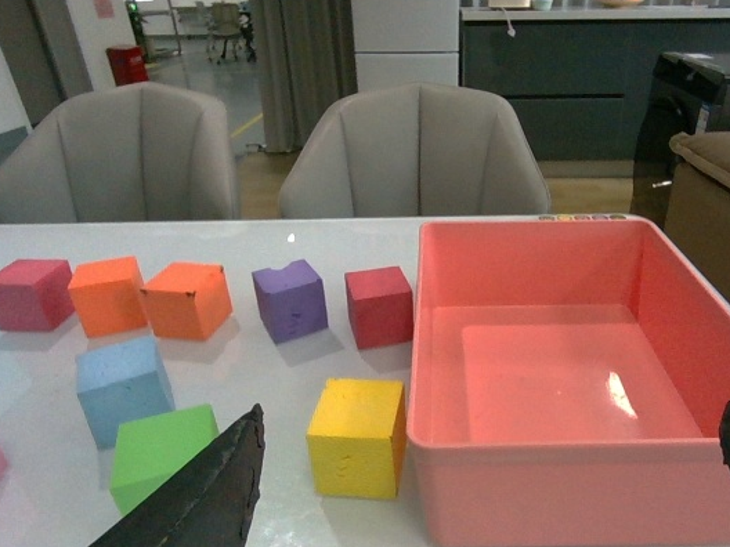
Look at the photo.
| the red bin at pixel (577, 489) horizontal side vs hand | right |
| the red bin ahead of fingertips along the gripper's axis | 15.2cm |
| wrist image vertical delta from the tool axis to the red bin | 19.8cm down |
